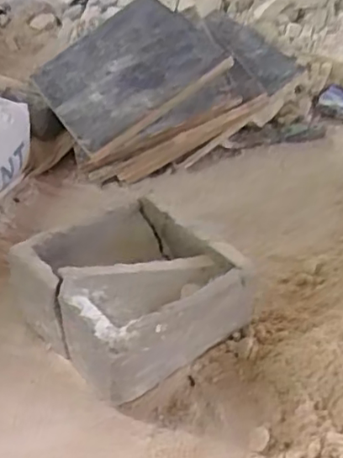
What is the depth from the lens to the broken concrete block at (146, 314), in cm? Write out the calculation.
Opposite edges: (60, 355), (225, 243)
Actual span across the line of sight ≈ 22.5 cm
Apparent span = √((225 − 60)² + (355 − 243)²) = 199 px
Focal length ≈ 600 px
Depth = focal length × actual span / apparent span = 600 × 22.5 / 199 = 67.8 cm
